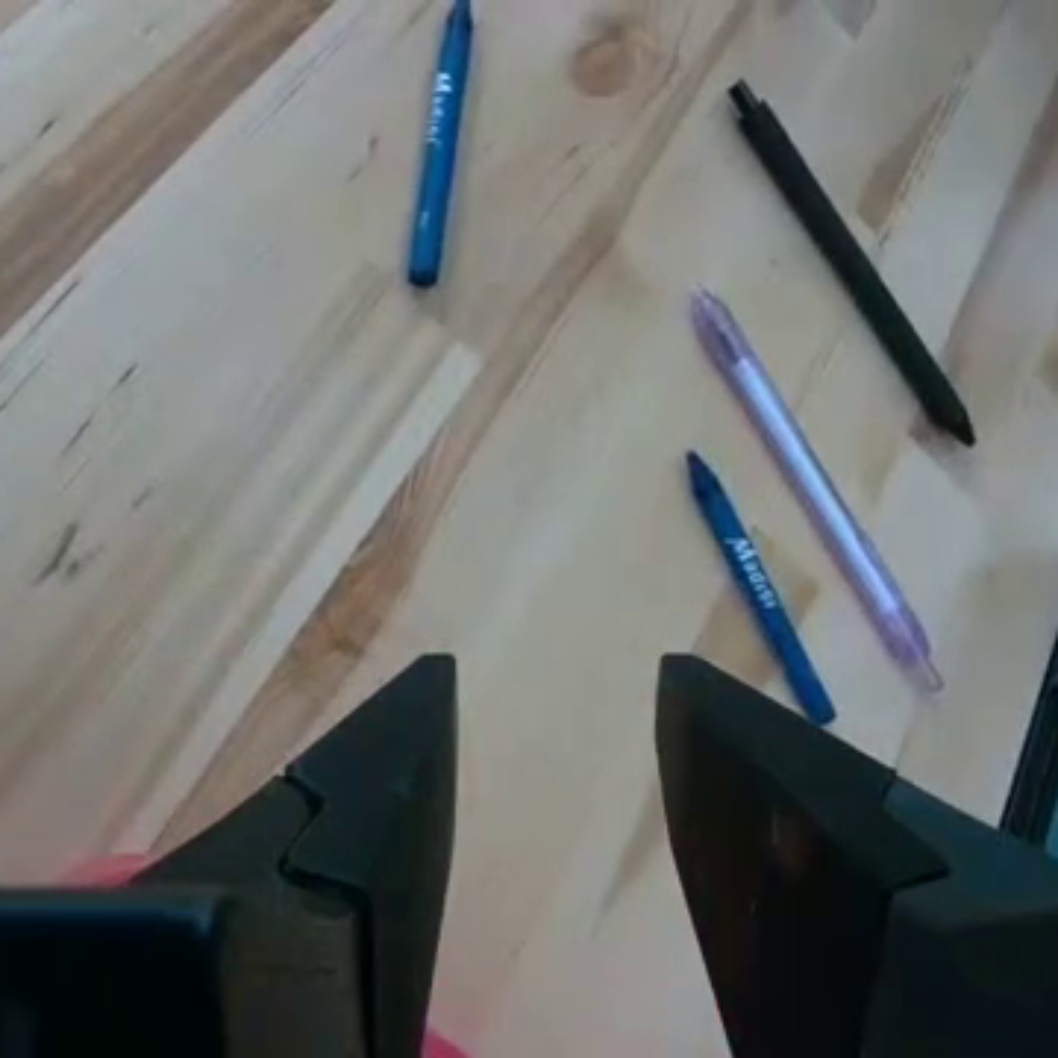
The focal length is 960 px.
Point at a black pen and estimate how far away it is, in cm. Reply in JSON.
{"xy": [762, 130], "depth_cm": 30.7}
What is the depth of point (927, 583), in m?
0.316
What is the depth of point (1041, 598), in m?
0.343
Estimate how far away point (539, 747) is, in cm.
24.0
